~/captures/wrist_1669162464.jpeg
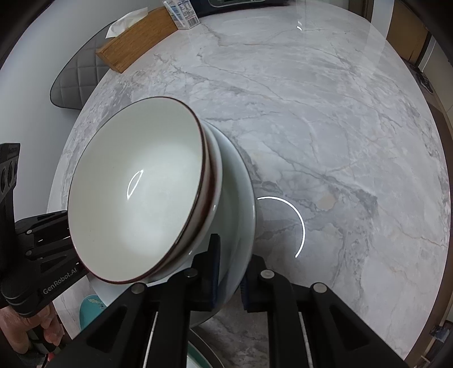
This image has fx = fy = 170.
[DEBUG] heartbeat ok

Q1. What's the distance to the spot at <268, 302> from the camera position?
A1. 0.065 m

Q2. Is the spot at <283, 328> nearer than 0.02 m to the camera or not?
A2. no

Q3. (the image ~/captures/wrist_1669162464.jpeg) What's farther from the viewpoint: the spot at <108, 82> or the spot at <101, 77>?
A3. the spot at <101, 77>

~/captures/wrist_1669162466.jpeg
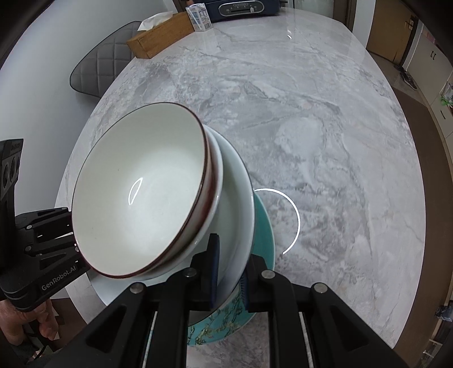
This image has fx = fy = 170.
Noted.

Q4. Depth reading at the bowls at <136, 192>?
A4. 0.137 m

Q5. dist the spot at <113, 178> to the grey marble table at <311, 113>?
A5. 0.262 m

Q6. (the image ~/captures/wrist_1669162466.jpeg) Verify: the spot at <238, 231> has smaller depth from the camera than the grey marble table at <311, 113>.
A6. yes

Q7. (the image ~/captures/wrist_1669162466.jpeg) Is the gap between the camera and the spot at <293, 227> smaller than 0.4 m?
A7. yes

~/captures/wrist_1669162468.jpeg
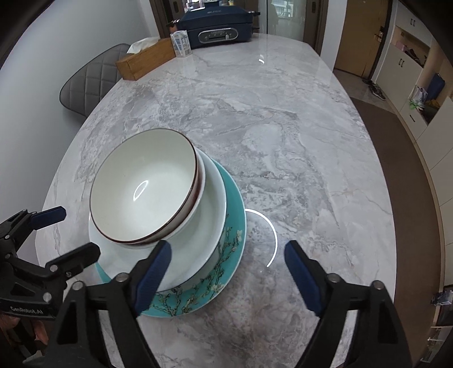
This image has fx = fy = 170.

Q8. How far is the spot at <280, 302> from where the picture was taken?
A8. 0.173 m

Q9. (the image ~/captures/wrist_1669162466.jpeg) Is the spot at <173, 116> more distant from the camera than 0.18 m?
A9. no

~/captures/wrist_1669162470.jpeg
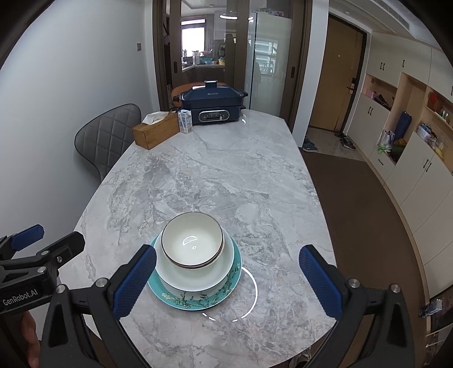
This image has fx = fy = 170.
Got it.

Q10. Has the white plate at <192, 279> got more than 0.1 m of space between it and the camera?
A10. yes

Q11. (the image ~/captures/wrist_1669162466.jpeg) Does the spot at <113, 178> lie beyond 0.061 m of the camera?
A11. yes

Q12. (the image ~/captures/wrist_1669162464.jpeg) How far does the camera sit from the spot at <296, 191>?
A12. 0.142 m

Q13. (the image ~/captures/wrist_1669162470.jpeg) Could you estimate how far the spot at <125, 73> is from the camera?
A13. 1.034 m

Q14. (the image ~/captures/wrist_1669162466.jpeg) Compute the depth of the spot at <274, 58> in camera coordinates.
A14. 0.263 m

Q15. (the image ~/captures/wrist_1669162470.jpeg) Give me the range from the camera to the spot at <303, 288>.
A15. 0.332 m

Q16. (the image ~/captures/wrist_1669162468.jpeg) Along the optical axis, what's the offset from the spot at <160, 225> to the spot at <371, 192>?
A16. 0.095 m

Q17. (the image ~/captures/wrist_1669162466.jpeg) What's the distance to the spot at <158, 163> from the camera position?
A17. 0.131 m

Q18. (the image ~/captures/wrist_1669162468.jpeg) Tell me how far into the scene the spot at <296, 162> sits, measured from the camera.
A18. 0.248 m

